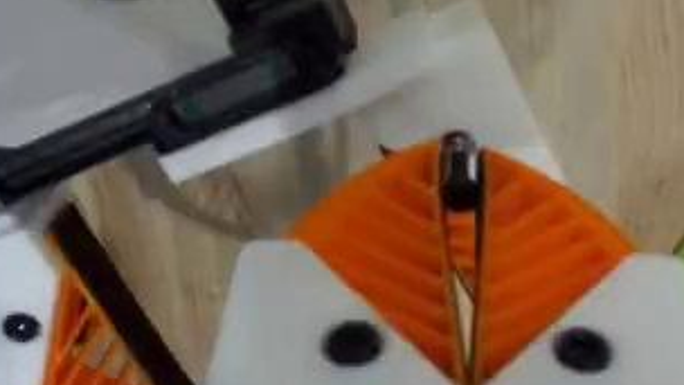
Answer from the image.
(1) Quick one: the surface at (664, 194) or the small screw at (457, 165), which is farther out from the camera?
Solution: The surface at (664, 194).
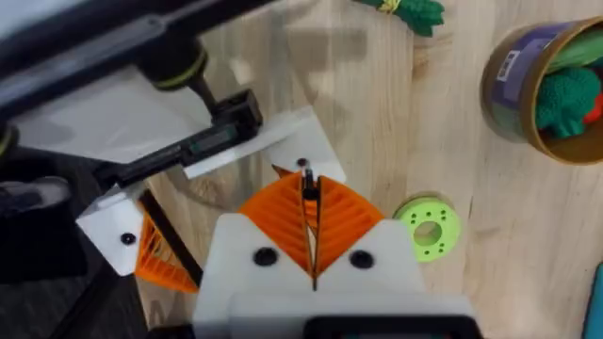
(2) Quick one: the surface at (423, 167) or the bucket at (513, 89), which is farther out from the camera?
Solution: The surface at (423, 167).
